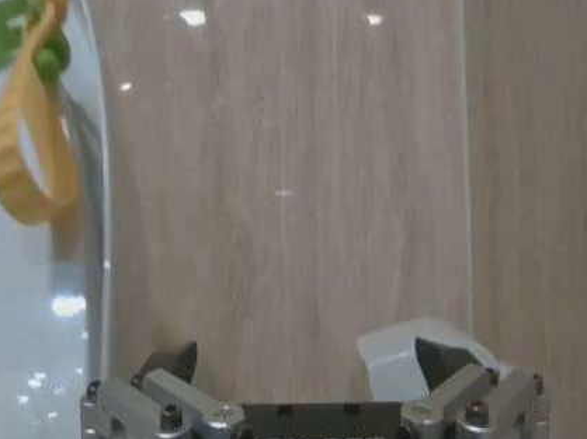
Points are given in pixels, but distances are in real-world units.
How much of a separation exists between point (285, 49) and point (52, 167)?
1.172 feet

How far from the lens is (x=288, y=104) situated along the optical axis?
50.6 cm

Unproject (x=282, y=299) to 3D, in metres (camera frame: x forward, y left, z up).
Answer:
(0.499, 0.011, -0.065)

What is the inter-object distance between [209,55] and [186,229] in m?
0.149

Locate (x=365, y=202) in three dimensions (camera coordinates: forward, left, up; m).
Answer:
(0.501, -0.080, 0.014)

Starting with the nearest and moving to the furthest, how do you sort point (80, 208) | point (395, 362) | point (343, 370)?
point (80, 208)
point (395, 362)
point (343, 370)

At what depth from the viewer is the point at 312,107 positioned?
505mm

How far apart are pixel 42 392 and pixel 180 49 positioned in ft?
1.133

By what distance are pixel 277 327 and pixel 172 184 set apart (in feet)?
0.546

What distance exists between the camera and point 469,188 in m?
0.496

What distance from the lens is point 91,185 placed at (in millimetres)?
201

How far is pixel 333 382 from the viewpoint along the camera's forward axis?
0.497m

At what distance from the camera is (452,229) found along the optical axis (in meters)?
0.497

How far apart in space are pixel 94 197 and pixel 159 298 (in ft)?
1.036

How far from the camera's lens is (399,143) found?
1.647 ft

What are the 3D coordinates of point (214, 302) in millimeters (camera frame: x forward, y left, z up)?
(499, 86, -68)

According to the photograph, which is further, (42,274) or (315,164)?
(315,164)

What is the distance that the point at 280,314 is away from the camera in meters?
0.498

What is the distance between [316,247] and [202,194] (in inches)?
5.25

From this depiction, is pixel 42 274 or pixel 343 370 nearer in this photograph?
pixel 42 274

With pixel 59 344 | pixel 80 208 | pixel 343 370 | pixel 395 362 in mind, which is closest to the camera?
pixel 80 208

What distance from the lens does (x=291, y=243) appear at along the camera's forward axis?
0.501 metres

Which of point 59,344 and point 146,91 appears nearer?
point 59,344
